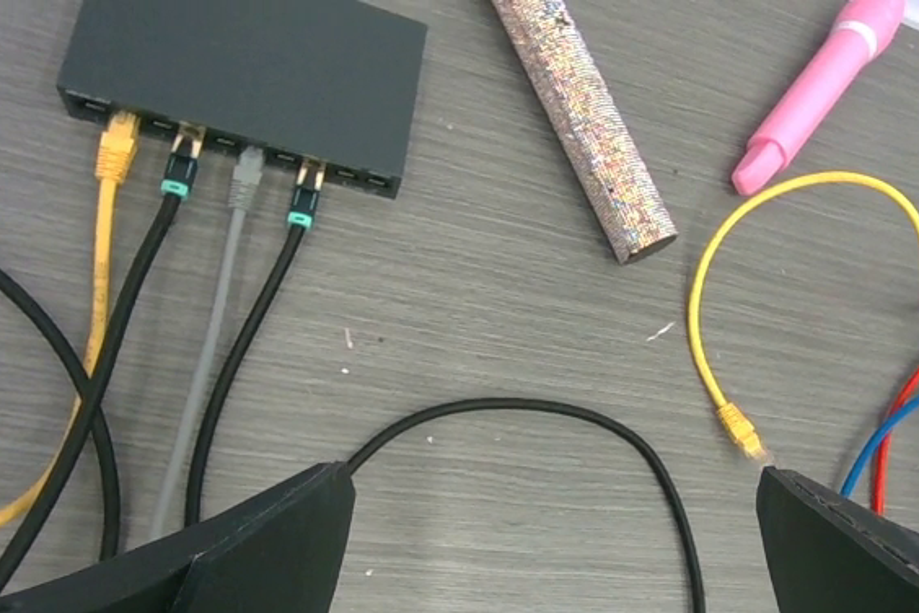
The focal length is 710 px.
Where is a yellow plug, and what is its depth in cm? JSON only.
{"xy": [121, 134], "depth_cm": 33.1}
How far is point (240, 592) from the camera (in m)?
0.098
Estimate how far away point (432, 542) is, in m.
0.358
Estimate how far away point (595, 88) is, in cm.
41.4
